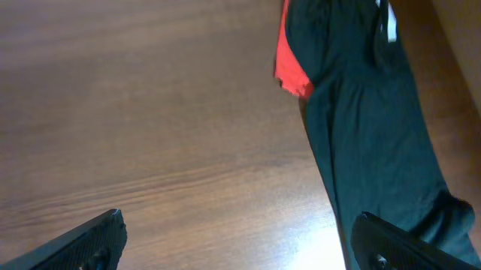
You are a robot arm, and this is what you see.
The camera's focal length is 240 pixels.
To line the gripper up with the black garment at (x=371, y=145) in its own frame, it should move 23.7 cm to the right and 12.9 cm down.
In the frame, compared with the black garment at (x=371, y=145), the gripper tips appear lower.
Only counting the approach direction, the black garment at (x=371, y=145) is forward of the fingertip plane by 31.8 cm.
